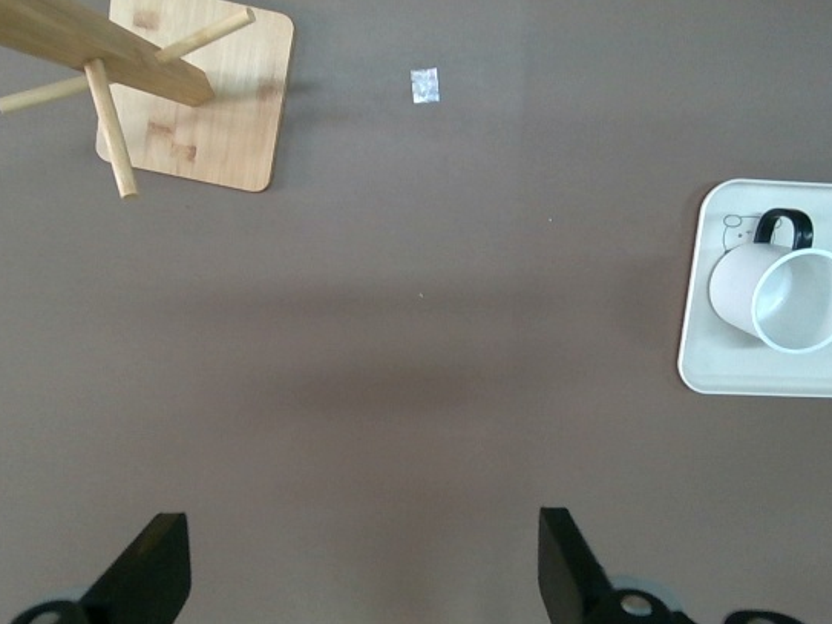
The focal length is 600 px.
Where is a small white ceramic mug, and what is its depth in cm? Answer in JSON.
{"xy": [786, 296], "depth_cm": 60.3}
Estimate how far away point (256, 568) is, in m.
0.647
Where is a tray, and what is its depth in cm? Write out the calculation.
Position in the image: (722, 361)
Endpoints: (783, 394), (790, 183)
Size in the image = sqrt((790 - 783)^2 + (394 - 183)^2) = 211 px
Physical size: about 22.0 cm
Distance from the camera = focal length * physical size / size in the image = 600 * 22.0 / 211 = 62.6 cm
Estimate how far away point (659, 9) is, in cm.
54.2
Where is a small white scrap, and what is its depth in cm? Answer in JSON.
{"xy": [425, 86], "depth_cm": 54.9}
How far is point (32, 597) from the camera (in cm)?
64.5
